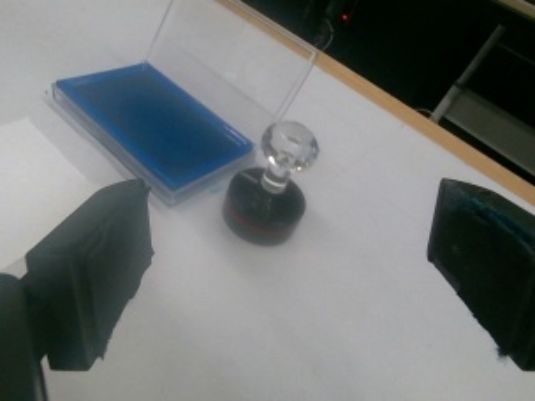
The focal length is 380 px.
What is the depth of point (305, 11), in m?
1.78
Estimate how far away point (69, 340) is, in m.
0.07
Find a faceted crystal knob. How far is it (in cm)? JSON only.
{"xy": [287, 141], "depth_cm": 21.6}
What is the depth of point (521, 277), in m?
0.07
